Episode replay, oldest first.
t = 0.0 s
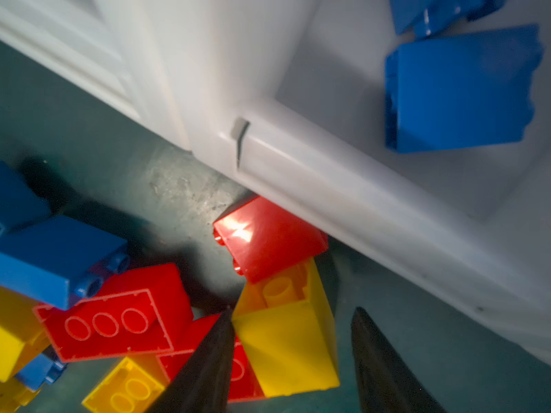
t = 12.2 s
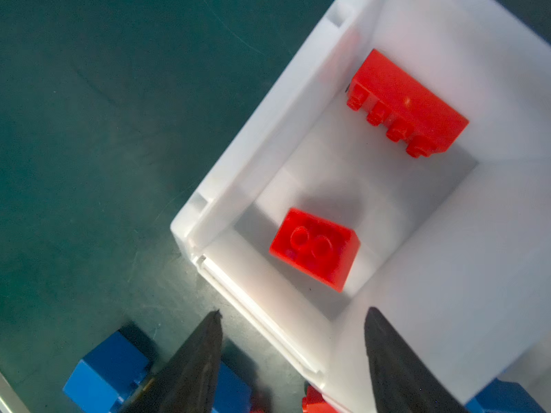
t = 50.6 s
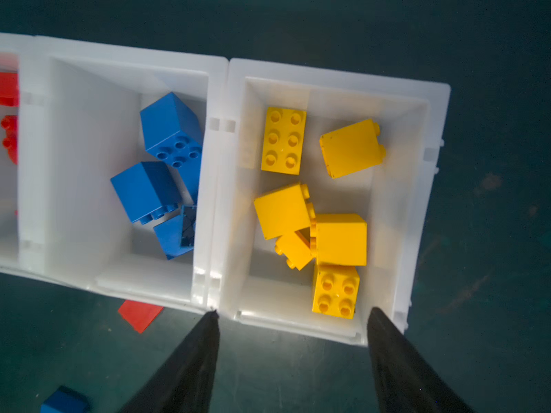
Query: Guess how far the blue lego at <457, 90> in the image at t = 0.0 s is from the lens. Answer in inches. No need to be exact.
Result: From where the picture was taken, the blue lego at <457, 90> in the image at t = 0.0 s is about 3in away.
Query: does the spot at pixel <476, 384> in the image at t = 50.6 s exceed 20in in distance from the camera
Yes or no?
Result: no
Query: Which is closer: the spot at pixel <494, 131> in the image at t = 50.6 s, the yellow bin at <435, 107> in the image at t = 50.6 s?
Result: The spot at pixel <494, 131> in the image at t = 50.6 s and the yellow bin at <435, 107> in the image at t = 50.6 s differ in depth, and the closer of them is the yellow bin at <435, 107> in the image at t = 50.6 s.
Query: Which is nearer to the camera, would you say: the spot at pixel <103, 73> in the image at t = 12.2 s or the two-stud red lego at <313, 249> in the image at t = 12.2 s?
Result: Between the spot at pixel <103, 73> in the image at t = 12.2 s and the two-stud red lego at <313, 249> in the image at t = 12.2 s, the one closer to the camera is the two-stud red lego at <313, 249> in the image at t = 12.2 s.
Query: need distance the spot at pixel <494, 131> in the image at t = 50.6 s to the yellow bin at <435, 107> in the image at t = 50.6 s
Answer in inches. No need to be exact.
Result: The actual distance between the spot at pixel <494, 131> in the image at t = 50.6 s and the yellow bin at <435, 107> in the image at t = 50.6 s is close to 5in.
